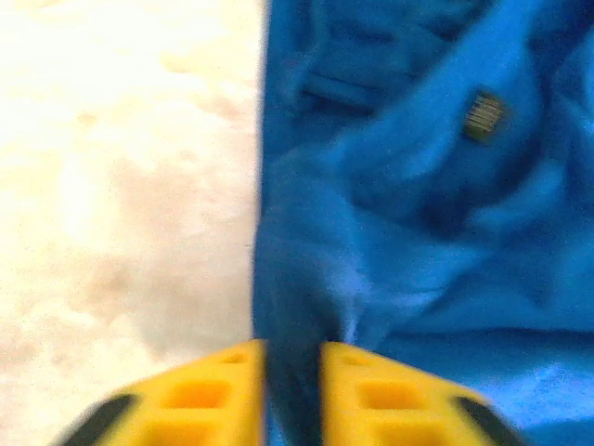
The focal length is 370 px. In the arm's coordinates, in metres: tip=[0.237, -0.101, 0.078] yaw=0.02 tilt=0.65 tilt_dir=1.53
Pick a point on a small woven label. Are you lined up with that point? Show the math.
Small woven label: pixel (483, 115)
Where the gripper would land if it went straight down: (294, 359)
Error right in the picture ≈ 0.087 m
Error up in the picture ≈ 0.095 m
Picture right, in the arm's axes = (cos(yaw), sin(yaw)) = (cos(0.02), sin(0.02)) = (1.000, 0.020)
Picture up, in the arm's axes = (-sin(yaw), cos(yaw)) = (-0.020, 1.000)
Move = error right * picture right + error up * picture up = 0.087 * (1.000, 0.020) + 0.095 * (-0.020, 1.000) = (0.085, 0.097) m
Target = tip + move = (0.237, -0.101) + (0.085, 0.097) = (0.322, -0.004) m
Distance to move = sqrt(0.085^2 + 0.097^2) = 0.129 m
Lined up (within 0.02 m)? 0.129 >= 0.02, so no
